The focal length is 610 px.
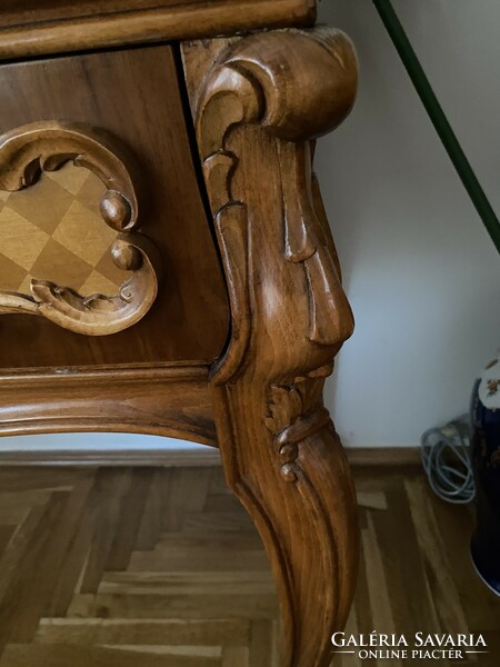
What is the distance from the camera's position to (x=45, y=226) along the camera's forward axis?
38cm

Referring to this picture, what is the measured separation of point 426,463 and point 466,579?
8.9 inches

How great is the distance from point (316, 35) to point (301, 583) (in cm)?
40

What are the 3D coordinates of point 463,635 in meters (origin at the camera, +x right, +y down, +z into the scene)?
(0.30, 0.42, 0.84)

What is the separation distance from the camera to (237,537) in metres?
1.04

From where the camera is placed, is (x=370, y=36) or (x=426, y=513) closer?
(x=370, y=36)

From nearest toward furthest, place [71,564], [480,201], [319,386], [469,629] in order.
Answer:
[319,386], [480,201], [469,629], [71,564]

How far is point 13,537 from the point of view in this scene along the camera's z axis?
3.53 ft

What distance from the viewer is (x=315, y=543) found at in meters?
0.47

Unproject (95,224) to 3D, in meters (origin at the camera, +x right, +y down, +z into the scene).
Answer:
(-0.10, -0.07, 0.38)

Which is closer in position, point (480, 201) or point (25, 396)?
point (25, 396)

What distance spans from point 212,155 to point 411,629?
774 mm

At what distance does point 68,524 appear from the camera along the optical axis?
1.09 metres

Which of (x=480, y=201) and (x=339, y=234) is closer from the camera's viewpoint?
(x=480, y=201)

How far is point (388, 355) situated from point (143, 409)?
67cm

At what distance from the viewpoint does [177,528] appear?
1.07 metres

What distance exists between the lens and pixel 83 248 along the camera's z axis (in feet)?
1.26

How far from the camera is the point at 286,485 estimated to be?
1.48 feet

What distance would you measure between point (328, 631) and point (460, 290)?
651mm

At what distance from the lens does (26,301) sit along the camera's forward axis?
0.40 meters

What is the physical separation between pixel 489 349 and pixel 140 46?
2.88ft

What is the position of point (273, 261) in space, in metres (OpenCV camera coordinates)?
(0.01, -0.04, 0.36)

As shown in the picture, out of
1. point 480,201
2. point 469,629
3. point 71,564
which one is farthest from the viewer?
point 71,564
